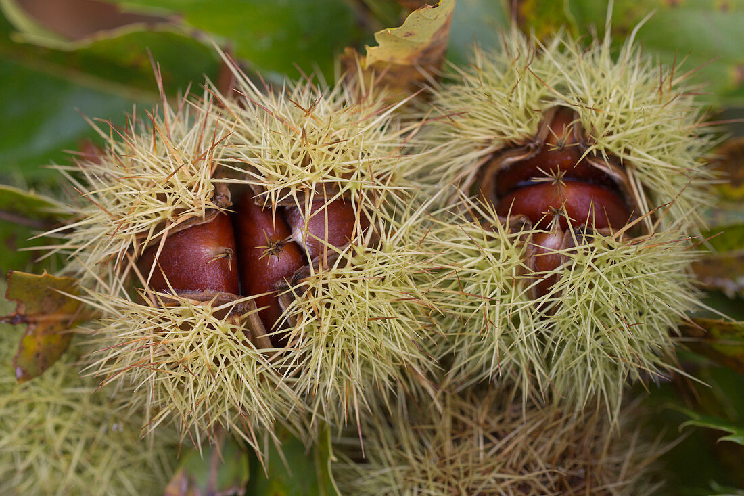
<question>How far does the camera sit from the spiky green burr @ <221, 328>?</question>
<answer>11.8 centimeters</answer>
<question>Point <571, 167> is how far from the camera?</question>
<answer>13.2 centimeters</answer>
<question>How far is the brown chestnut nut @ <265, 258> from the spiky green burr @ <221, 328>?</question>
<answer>1.5 centimeters</answer>
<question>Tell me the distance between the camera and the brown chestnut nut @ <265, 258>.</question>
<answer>12.4 centimeters</answer>
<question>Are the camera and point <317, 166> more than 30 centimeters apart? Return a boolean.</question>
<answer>False</answer>
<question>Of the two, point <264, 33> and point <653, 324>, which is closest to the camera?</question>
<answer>Point <653, 324></answer>
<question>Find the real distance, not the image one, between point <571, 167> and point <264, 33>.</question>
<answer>8.6 centimeters</answer>
